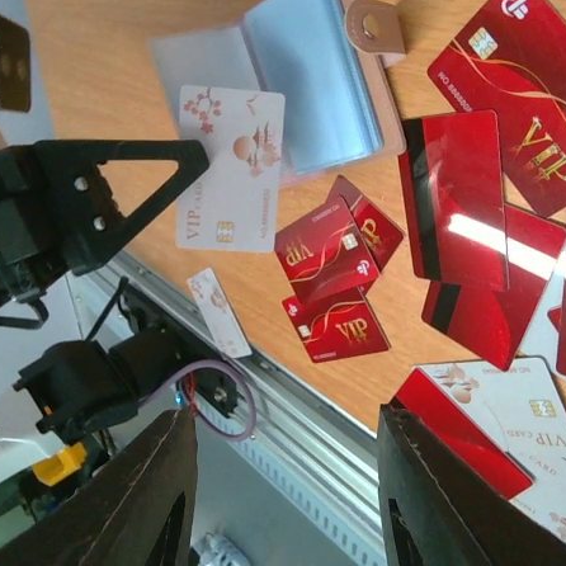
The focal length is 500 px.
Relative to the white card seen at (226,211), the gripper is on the right.
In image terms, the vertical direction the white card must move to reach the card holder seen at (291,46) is up.
